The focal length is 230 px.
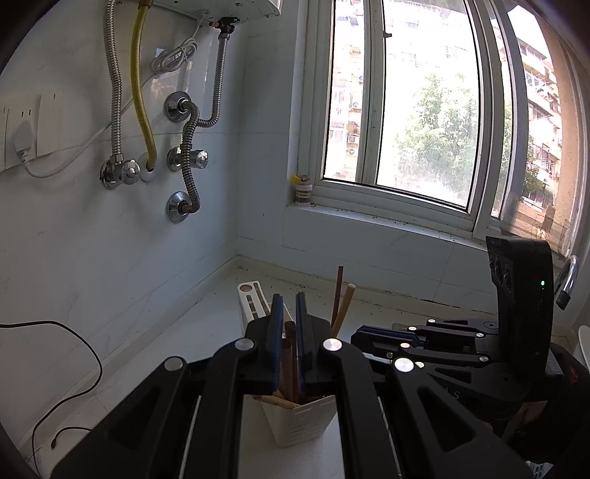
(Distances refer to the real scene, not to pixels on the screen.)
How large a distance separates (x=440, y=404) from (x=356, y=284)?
566mm

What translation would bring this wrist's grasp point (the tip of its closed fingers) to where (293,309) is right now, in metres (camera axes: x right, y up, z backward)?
(0.005, -0.118, -0.414)

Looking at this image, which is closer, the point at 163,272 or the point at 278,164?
the point at 163,272

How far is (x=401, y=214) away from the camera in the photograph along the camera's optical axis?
0.535 m

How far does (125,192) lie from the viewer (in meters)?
0.295

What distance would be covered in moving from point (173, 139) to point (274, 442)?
1.822 ft

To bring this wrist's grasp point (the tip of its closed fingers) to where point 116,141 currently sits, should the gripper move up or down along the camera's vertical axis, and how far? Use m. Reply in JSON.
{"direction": "up", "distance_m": 0.189}

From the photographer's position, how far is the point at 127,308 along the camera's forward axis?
1.111 ft

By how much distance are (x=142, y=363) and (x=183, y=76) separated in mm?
575

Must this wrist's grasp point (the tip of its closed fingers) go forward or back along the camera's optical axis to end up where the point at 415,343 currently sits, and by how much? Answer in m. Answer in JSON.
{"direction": "forward", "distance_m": 0.020}

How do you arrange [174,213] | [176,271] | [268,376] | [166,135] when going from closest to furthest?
[268,376] → [166,135] → [174,213] → [176,271]

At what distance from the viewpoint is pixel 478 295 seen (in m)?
0.458

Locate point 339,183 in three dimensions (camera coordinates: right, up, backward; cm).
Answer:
(12.7, 17.1, -58.0)

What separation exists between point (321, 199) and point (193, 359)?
1.643 ft

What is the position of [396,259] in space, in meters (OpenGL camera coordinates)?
(0.262, -0.030, -0.523)

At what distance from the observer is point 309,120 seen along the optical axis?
0.531 meters

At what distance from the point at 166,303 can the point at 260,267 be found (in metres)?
0.308

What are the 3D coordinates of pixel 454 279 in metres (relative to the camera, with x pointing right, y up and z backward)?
(0.424, -0.083, -0.477)

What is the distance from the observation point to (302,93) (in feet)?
1.629

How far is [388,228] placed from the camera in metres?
0.504

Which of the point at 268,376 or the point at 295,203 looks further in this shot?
the point at 295,203

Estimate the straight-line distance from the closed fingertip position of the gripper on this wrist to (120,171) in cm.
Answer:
29.2

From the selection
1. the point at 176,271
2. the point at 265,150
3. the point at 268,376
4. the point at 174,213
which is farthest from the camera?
the point at 265,150

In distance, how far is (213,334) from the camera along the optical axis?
1.461 feet

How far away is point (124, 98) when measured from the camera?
21.5 cm

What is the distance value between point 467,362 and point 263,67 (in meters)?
0.667
